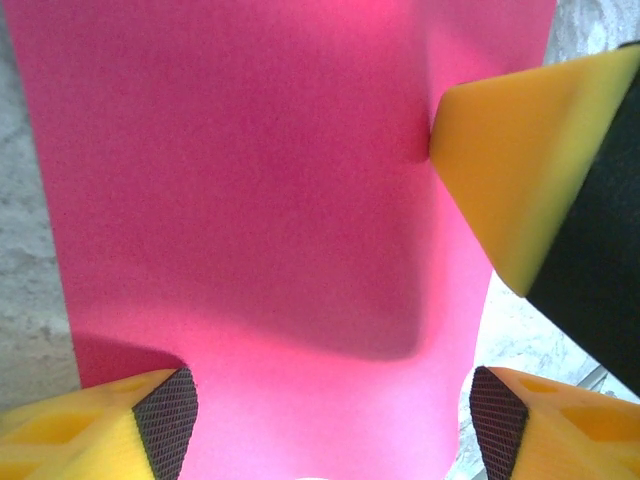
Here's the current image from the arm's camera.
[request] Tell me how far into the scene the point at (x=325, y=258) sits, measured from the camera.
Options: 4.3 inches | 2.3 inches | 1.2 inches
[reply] 4.3 inches
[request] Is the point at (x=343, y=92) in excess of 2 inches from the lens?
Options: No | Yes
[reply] Yes
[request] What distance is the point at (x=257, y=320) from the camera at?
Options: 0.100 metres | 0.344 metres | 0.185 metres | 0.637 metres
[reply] 0.100 metres
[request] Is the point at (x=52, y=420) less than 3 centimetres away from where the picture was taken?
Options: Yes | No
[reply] No
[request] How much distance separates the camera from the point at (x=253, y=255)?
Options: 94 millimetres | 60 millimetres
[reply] 94 millimetres
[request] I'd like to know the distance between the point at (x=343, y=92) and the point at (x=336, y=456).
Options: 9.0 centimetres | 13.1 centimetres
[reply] 13.1 centimetres
